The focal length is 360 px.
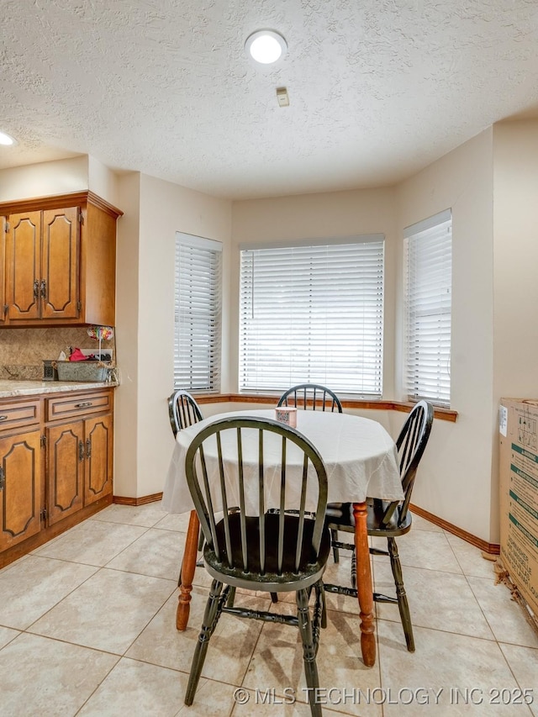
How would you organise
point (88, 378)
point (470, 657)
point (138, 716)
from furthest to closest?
1. point (88, 378)
2. point (470, 657)
3. point (138, 716)

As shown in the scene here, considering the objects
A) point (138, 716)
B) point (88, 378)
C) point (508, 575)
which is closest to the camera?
point (138, 716)

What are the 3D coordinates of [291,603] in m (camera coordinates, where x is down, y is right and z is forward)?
(1.19, 0.11, 1.74)

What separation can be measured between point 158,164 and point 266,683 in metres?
3.18

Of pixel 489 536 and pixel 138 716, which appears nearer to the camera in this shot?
pixel 138 716

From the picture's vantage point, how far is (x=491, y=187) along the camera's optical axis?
2.25 m

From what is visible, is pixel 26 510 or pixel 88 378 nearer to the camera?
pixel 26 510

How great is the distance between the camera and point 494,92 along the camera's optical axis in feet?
6.44

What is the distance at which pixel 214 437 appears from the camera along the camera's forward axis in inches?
62.7

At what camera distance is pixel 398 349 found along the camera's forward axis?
3076 millimetres

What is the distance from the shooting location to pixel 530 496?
1.81m

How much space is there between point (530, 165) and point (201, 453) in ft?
8.42

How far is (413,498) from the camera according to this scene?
289 centimetres

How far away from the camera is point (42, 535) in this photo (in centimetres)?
229

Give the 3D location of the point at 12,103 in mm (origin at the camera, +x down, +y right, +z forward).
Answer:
(-1484, -1496, 2090)

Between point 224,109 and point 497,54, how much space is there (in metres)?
1.43

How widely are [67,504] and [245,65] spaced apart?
2851 millimetres

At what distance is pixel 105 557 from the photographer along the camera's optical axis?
2.14m

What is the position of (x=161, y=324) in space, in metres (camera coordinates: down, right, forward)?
(-0.29, -0.91, 3.04)

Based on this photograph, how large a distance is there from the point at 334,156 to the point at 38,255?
238cm

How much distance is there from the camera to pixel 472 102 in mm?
2055

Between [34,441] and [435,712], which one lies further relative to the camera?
[34,441]

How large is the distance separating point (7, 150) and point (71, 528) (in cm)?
273
